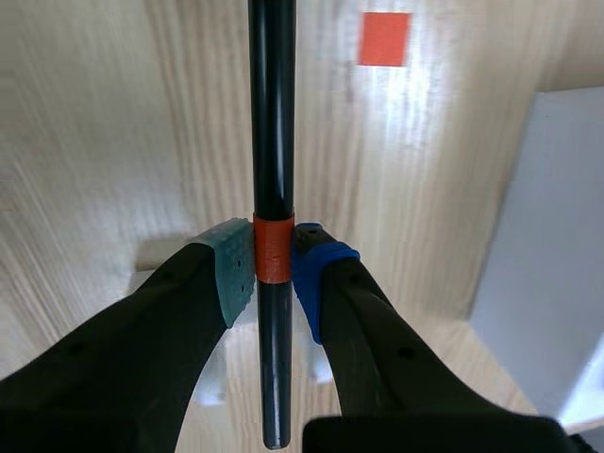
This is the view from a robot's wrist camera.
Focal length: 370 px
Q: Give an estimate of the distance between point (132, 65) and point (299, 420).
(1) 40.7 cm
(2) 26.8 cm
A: 2
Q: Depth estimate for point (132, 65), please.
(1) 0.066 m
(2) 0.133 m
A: 2
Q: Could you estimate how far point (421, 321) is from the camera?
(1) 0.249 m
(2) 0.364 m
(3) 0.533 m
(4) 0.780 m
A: 1
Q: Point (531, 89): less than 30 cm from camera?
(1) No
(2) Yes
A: 2
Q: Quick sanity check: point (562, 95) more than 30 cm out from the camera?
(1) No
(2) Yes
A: 1
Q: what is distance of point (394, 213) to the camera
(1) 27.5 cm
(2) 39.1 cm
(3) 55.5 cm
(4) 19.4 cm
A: 4
